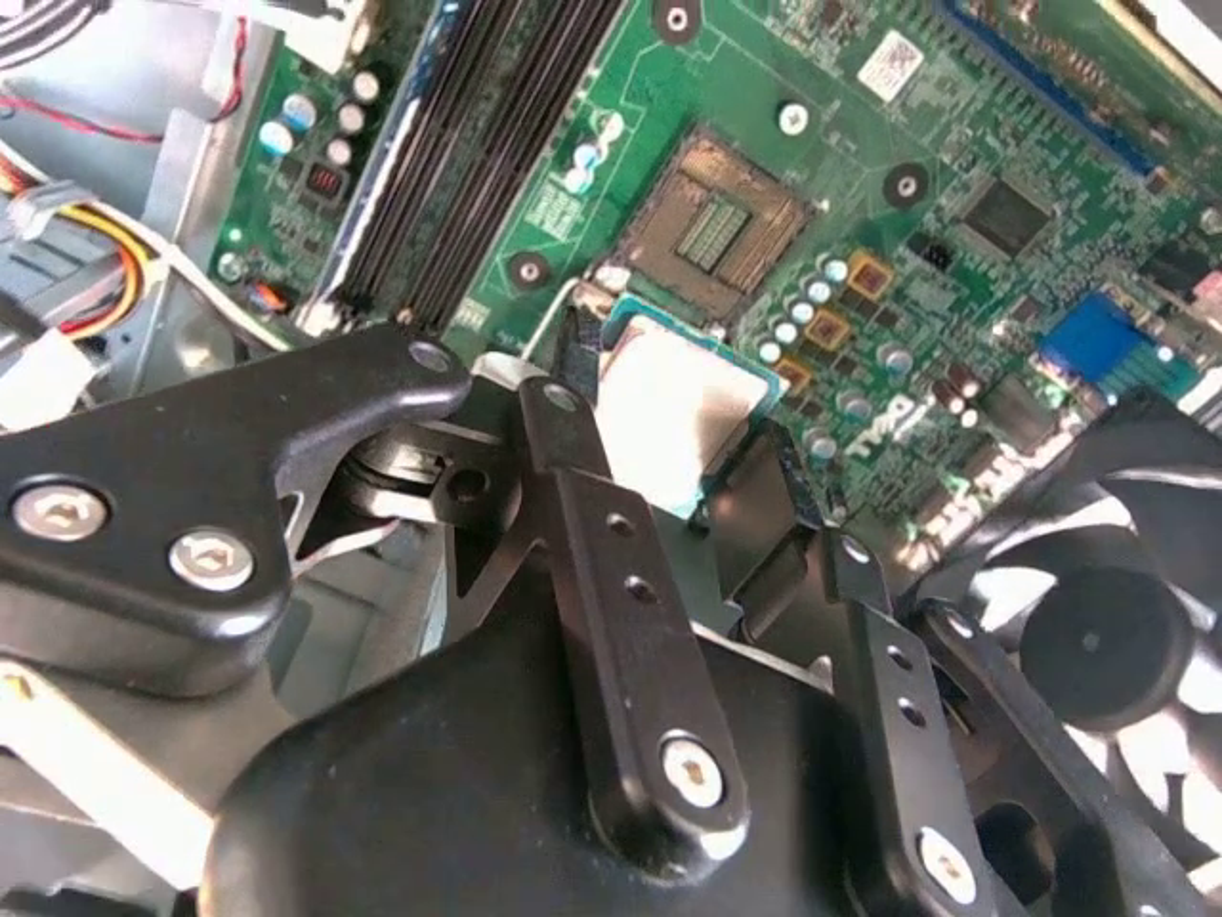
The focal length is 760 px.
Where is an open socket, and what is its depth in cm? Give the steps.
Location: (716, 230)
Opposite edges: (668, 290), (755, 169)
Span in pixels = √((755 - 668)² + (290 - 169)²) = 149 px
True span ≈ 4.0 cm
Distance = focal length × true span / span in pixels = 760 × 4.0 / 149 = 20.4 cm
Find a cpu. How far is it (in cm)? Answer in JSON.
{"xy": [678, 409], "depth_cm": 15.1}
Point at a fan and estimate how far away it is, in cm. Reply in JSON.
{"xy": [1108, 633], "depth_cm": 15.8}
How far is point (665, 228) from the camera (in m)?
0.208
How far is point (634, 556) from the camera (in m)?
0.086
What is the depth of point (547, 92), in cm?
18.9
